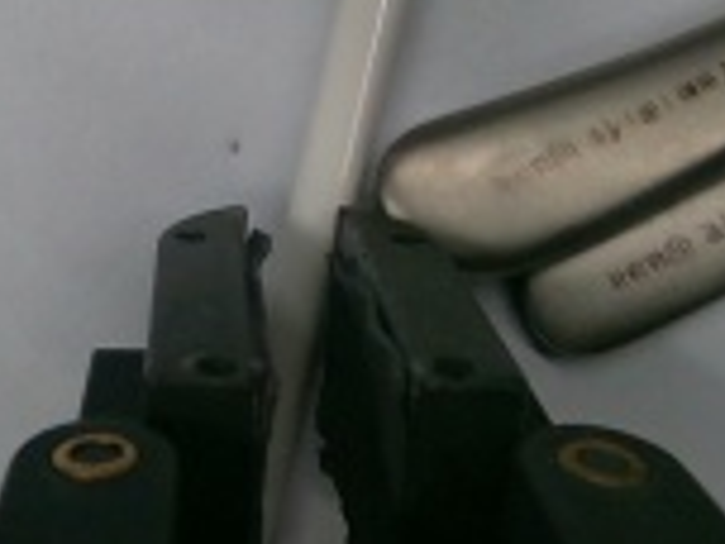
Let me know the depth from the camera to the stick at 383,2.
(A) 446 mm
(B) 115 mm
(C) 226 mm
(B) 115 mm

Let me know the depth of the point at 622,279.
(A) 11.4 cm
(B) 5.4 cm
(A) 11.4 cm

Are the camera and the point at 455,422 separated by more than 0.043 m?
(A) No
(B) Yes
(B) Yes

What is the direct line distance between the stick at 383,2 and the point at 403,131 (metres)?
0.014 m

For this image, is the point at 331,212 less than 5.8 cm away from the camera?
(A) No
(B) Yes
(A) No

